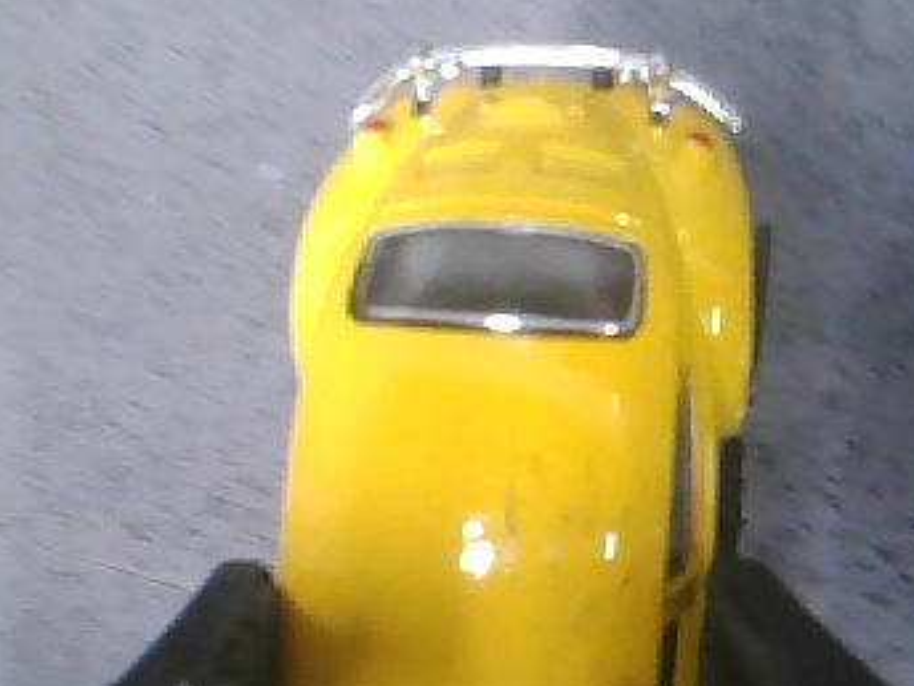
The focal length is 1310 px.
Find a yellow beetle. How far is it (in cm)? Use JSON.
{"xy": [522, 304], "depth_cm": 10.8}
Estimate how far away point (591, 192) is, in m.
0.11
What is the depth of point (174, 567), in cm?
28.8
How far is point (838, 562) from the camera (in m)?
0.20
